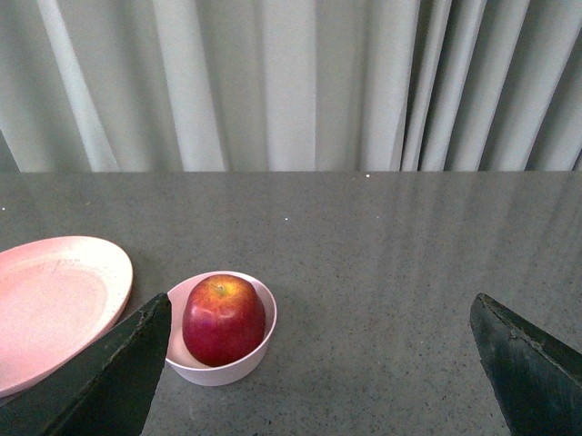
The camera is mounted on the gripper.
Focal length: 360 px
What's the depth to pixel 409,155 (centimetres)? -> 68.7 cm
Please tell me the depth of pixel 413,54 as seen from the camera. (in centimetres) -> 58.6 cm
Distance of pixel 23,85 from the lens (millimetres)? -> 657 mm
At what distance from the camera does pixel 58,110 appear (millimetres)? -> 682 mm
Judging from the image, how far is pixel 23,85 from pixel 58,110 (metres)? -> 0.066 m
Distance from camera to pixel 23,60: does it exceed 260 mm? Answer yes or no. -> yes
